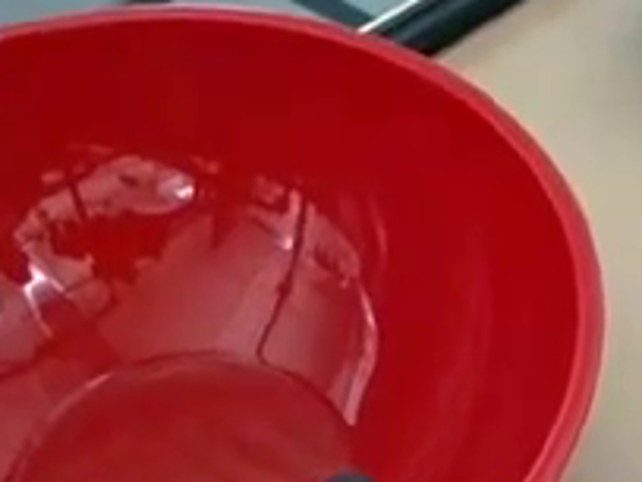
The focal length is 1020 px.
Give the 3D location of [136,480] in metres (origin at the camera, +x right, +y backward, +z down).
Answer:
(-0.060, -0.340, 0.079)

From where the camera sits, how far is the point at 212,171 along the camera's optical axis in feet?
1.233

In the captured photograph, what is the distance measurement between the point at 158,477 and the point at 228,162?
113mm

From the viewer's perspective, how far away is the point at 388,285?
353mm

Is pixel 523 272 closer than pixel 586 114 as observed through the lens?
Yes

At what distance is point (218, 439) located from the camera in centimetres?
35.0

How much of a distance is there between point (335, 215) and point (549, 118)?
6.96 inches

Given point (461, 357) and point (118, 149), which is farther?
point (118, 149)

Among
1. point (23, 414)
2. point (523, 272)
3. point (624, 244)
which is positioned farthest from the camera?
point (624, 244)

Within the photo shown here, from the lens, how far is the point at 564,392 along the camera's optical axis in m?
0.239

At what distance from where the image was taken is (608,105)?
0.501 metres

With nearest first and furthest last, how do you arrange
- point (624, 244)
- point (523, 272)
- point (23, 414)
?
point (523, 272), point (23, 414), point (624, 244)

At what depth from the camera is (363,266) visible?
0.361m

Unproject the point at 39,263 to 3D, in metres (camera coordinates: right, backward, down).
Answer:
(-0.095, -0.366, 0.009)

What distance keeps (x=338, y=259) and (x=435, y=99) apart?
6.9 cm

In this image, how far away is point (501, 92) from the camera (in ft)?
1.685

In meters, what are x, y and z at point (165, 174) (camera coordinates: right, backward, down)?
(-0.054, -0.376, -0.023)

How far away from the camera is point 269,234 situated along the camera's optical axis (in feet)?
1.227

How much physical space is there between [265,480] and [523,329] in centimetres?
10.7

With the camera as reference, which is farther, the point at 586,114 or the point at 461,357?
the point at 586,114

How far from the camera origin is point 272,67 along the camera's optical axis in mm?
366

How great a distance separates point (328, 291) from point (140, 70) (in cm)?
10.0

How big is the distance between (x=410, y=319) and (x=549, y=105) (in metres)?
0.204
